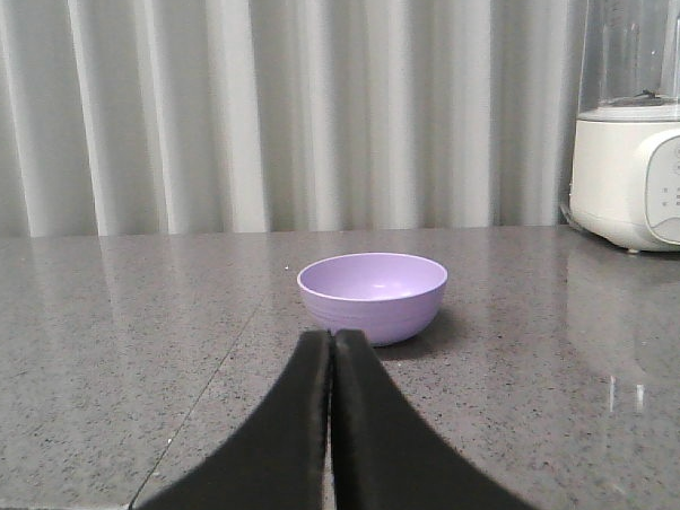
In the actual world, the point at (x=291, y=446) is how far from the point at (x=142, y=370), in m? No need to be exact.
About 0.43 metres.
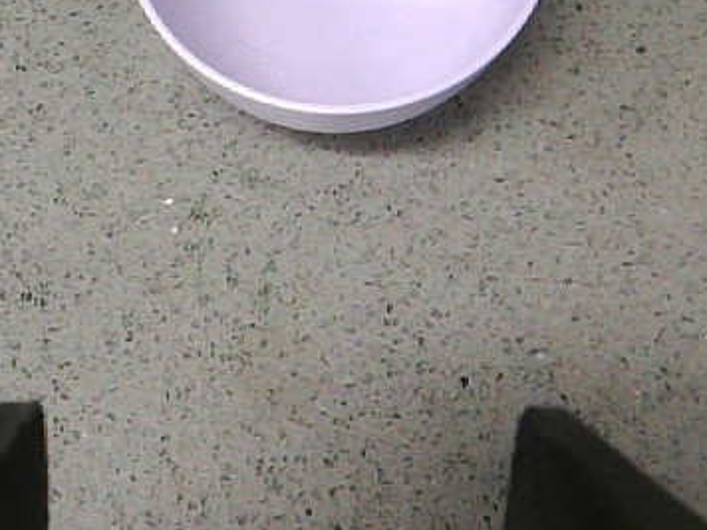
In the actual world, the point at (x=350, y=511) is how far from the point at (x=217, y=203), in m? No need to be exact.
About 0.11 metres.
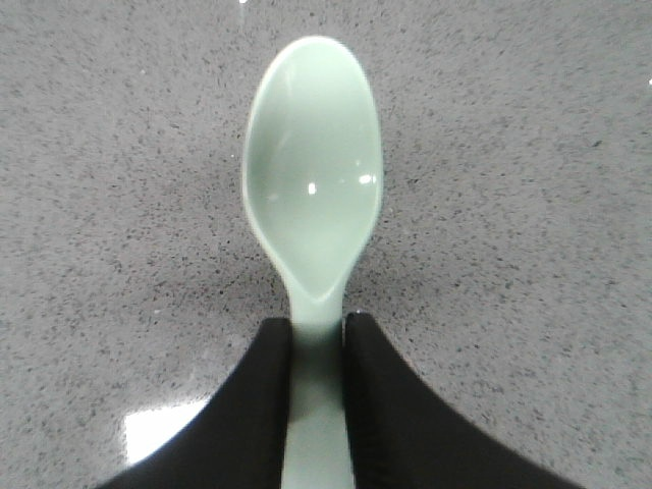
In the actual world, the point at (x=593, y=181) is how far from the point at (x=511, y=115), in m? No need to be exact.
About 0.07 metres.
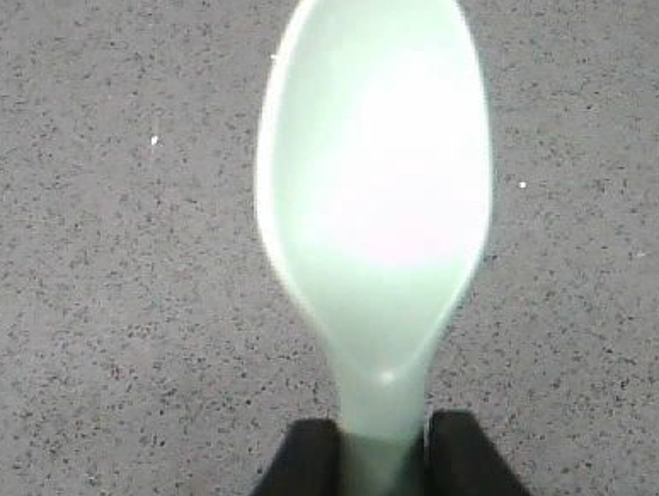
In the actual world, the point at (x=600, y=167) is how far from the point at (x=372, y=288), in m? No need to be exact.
About 0.37 metres.
